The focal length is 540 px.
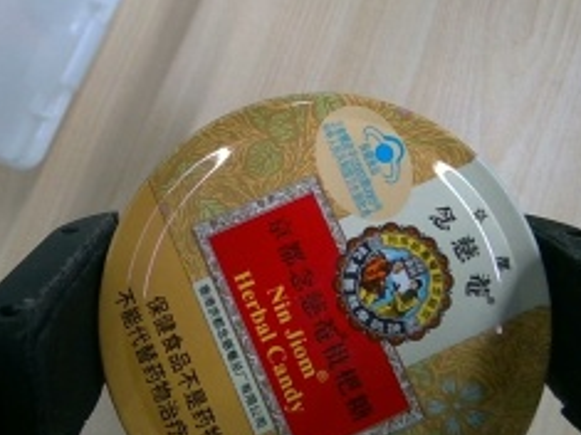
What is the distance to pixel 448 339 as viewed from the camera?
0.080 m

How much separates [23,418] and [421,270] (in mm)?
57

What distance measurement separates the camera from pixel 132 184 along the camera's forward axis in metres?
0.188

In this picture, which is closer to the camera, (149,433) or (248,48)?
(149,433)

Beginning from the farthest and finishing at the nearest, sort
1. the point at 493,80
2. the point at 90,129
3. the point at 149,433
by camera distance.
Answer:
1. the point at 493,80
2. the point at 90,129
3. the point at 149,433

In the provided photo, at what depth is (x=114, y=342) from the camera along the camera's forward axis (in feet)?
0.257

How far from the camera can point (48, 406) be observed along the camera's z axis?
0.217ft

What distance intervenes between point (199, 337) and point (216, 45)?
0.150 m

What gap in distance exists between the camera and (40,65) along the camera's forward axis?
13.5cm

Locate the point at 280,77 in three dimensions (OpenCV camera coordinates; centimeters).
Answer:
(-0.4, -5.3, 20.2)

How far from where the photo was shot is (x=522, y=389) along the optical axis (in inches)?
3.15

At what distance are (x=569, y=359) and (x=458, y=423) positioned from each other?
0.021 m

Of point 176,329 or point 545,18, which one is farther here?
point 545,18

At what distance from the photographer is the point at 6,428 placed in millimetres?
66

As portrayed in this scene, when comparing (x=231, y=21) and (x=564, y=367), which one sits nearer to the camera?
(x=564, y=367)

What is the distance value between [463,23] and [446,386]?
177 mm

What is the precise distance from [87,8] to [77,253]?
9.3 centimetres

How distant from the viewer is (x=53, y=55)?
0.137 m

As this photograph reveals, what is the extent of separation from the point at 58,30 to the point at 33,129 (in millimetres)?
28

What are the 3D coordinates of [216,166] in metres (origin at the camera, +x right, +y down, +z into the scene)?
(-0.011, -0.008, 0.080)

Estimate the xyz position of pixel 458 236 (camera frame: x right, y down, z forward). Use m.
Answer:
(0.025, 0.003, 0.081)

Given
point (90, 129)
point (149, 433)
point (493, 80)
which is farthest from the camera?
point (493, 80)

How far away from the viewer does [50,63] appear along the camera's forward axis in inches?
5.39
